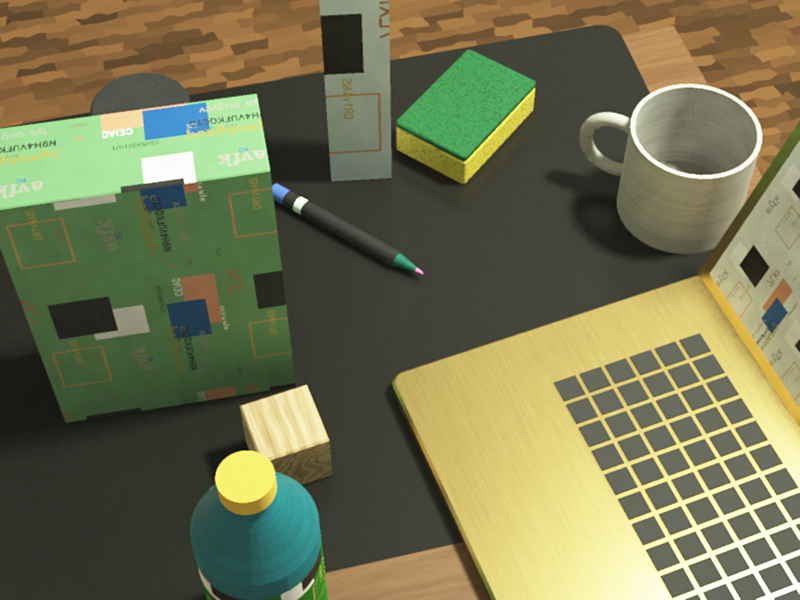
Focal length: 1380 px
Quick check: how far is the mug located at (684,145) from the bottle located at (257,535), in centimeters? 50.3 cm.
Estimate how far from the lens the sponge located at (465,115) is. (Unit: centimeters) 105.4 cm.
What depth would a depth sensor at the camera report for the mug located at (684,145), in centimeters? 104.8 cm.
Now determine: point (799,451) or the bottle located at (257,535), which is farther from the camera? Point (799,451).
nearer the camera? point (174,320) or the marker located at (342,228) Point (174,320).
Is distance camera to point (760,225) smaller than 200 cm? Yes.
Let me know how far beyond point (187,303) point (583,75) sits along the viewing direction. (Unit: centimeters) 27.5 cm.
